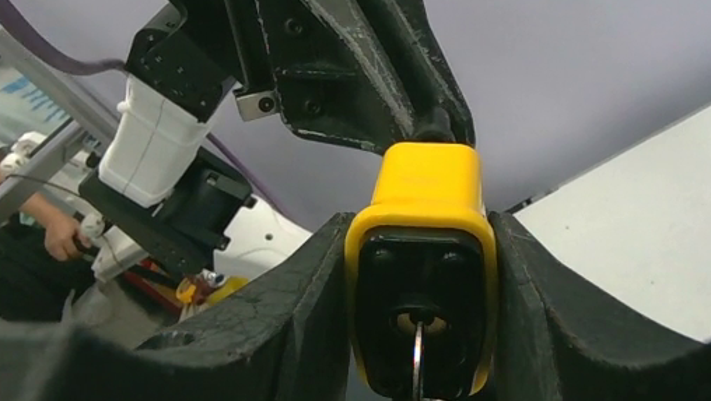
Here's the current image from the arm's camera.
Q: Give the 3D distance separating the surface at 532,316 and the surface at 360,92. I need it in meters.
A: roughly 0.133 meters
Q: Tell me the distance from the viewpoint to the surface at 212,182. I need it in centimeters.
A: roughly 56.3 centimeters
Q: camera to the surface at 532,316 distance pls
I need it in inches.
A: roughly 3.3 inches
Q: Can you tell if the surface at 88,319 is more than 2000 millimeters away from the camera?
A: yes
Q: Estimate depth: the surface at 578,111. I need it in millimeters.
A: roughly 756 millimeters
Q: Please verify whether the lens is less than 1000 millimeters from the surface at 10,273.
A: no
